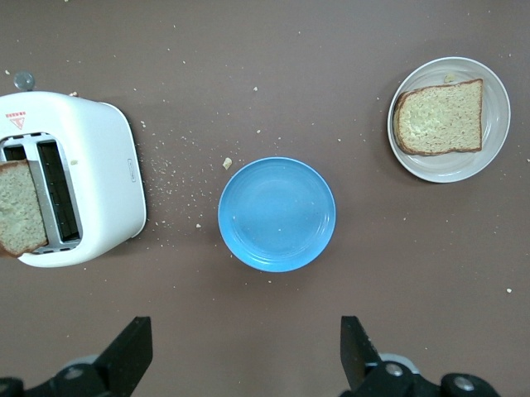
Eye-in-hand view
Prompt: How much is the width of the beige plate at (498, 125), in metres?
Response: 0.200 metres

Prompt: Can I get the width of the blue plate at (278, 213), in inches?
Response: 7.8 inches

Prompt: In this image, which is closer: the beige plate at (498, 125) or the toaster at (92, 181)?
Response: The toaster

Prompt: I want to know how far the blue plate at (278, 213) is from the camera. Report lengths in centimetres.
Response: 55.7 centimetres

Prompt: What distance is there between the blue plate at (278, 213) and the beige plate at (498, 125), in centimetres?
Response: 38.6 centimetres

